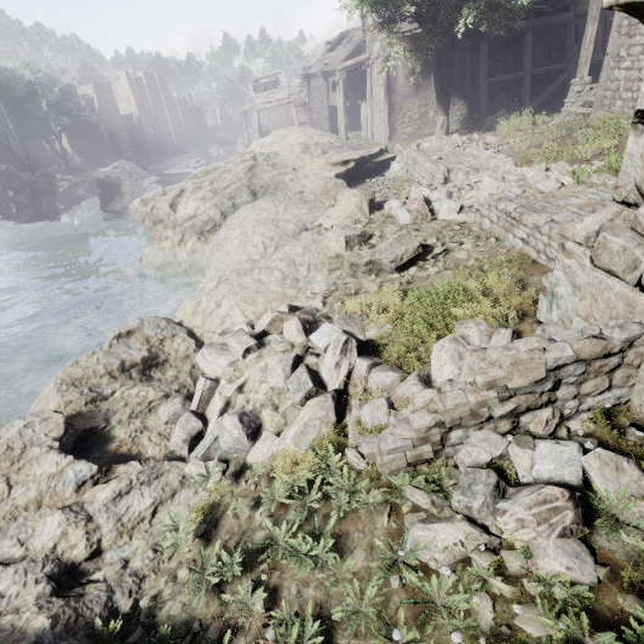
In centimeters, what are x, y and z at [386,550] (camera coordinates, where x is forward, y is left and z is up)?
(272, -44, -156)

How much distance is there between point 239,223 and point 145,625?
33.9 ft

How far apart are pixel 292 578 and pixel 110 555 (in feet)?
7.10

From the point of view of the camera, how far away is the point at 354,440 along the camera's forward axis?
12.3 ft

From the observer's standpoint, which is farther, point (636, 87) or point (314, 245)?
point (636, 87)

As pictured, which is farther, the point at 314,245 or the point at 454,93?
the point at 454,93

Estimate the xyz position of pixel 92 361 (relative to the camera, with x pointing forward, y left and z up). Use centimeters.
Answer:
(590, 349, -59)

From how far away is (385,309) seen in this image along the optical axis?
554cm

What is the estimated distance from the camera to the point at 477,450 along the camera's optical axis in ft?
9.82

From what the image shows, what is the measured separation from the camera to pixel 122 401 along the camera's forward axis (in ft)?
17.9

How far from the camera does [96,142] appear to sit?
55.8 meters

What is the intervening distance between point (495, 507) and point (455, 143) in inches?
474

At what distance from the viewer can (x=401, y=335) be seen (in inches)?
193

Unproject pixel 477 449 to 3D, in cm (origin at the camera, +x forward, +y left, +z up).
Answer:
(299, -119, -97)

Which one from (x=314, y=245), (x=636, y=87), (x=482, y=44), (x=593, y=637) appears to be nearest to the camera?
(x=593, y=637)

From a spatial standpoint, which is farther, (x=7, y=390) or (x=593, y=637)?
(x=7, y=390)

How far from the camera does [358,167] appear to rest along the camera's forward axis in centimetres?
1391

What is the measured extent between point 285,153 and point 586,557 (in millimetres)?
17194

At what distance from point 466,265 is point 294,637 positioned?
492 cm

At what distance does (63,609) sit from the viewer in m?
3.37

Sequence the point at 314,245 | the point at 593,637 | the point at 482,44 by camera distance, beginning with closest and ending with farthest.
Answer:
1. the point at 593,637
2. the point at 314,245
3. the point at 482,44

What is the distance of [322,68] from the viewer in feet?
113

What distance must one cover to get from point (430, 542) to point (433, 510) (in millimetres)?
231
